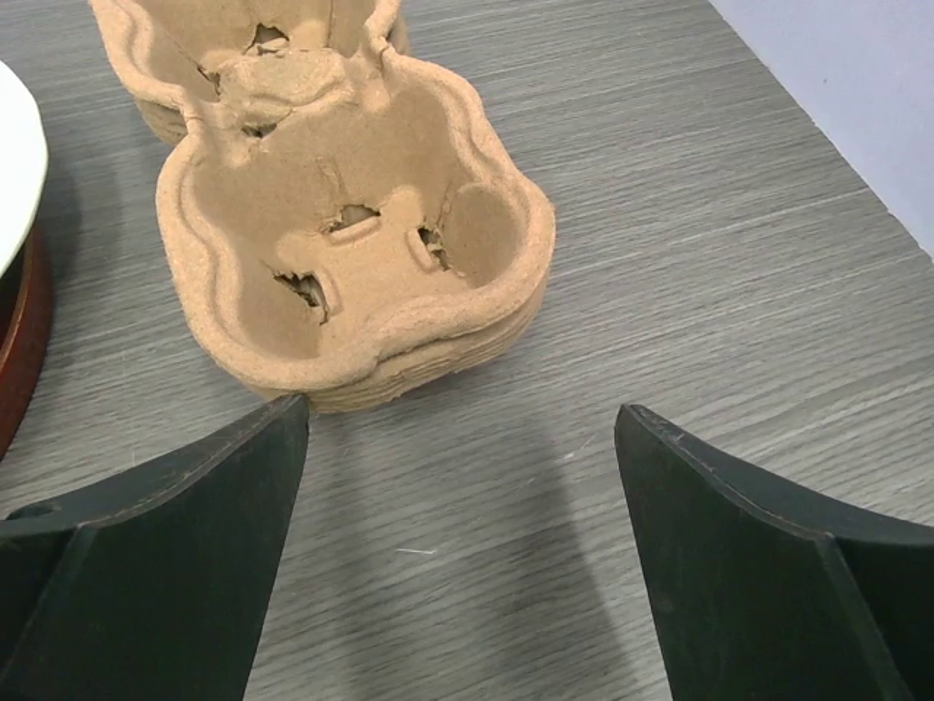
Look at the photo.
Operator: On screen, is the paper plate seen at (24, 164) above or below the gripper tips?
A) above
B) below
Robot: A
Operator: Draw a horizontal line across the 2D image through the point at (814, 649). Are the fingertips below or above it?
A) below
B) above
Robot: B
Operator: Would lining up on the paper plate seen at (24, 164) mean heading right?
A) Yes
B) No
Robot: B
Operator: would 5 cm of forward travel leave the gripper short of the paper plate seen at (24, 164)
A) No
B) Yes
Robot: B
